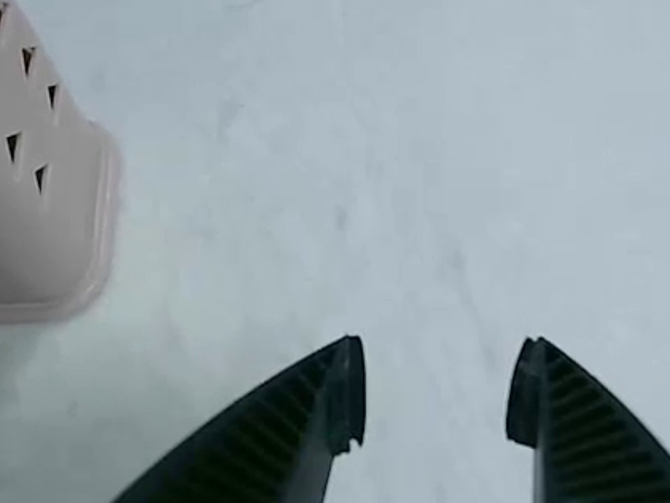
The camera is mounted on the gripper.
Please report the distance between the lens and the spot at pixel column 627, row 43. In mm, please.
That's 264 millimetres.
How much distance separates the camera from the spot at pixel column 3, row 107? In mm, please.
Estimated at 186 millimetres.
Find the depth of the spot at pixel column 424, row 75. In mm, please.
That's 265 millimetres.
